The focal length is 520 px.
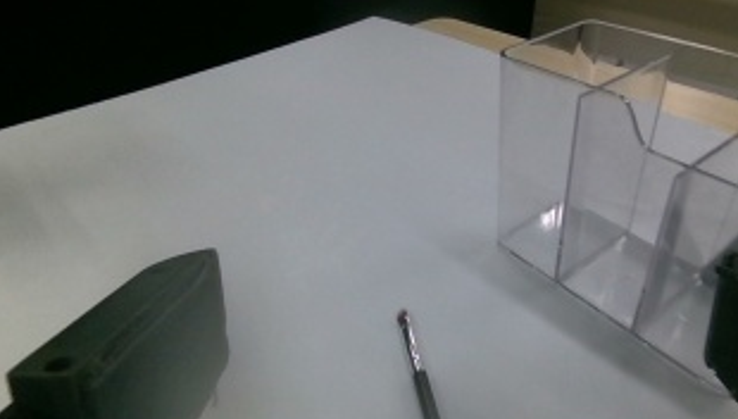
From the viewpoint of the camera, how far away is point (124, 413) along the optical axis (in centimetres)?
6.4

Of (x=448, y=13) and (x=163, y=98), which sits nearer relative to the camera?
(x=163, y=98)

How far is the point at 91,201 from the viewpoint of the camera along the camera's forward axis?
1.150 ft

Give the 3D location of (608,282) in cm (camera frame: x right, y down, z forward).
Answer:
(9.9, 3.0, 20.5)

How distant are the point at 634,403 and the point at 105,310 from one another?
0.603ft

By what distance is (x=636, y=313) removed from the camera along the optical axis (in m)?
0.20

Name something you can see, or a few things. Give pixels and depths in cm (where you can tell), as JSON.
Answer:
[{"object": "clear plastic organizer", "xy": [677, 220]}, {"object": "thin black brush", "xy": [432, 408], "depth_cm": 19.1}]

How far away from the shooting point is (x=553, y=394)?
0.626ft

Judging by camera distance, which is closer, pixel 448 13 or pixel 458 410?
pixel 458 410

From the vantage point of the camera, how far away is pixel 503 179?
23.8cm

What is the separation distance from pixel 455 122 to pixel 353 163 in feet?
0.28

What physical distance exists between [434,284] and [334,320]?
0.166 ft

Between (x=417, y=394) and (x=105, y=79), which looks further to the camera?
(x=105, y=79)

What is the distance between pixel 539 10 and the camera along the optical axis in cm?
163.0

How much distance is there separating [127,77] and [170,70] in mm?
60

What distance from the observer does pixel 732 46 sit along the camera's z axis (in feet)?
4.02

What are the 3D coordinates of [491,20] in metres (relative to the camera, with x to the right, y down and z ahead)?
(0.289, -0.442, 1.208)

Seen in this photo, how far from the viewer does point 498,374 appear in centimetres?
20.2
